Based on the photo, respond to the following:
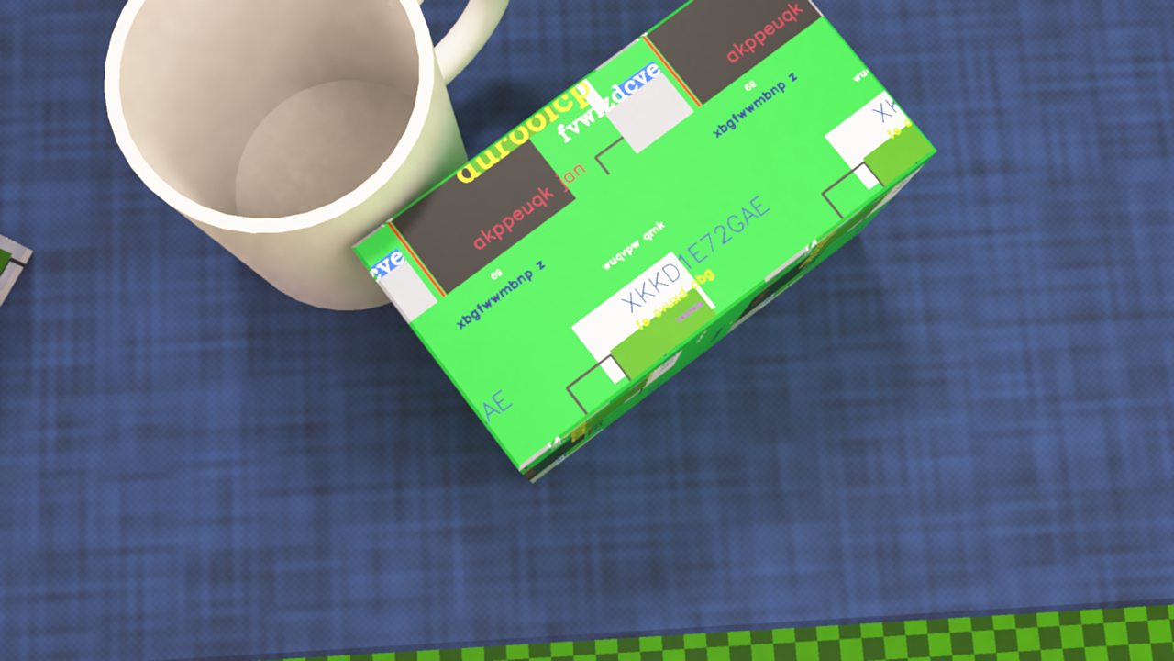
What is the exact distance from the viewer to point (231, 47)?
312 millimetres

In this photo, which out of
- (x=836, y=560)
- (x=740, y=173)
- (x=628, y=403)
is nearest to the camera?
(x=740, y=173)

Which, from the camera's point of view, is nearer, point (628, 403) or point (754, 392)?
point (628, 403)

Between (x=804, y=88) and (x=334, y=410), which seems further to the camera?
(x=334, y=410)

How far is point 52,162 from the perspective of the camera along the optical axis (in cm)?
35.8

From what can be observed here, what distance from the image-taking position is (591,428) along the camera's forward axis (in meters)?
0.304

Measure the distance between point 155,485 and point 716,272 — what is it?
0.177 meters

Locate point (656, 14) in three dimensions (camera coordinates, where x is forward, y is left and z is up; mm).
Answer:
(367, -21, 96)

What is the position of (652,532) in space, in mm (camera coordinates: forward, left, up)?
(342, -19, -57)

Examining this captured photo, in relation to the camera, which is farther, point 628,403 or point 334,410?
point 334,410

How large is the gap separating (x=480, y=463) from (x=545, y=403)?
0.083m

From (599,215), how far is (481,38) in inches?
3.50

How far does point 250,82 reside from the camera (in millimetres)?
334

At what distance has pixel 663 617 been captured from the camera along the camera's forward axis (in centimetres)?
33.8

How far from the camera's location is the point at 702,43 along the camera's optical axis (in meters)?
0.280

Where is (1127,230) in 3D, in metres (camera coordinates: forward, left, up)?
(0.357, -0.159, 0.029)

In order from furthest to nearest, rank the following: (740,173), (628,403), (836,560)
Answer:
(836,560), (628,403), (740,173)

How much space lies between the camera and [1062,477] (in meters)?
0.345

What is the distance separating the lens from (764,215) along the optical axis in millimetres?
274

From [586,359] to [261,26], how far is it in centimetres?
12.7

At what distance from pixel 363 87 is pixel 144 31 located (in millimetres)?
92

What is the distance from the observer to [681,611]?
1.110 feet
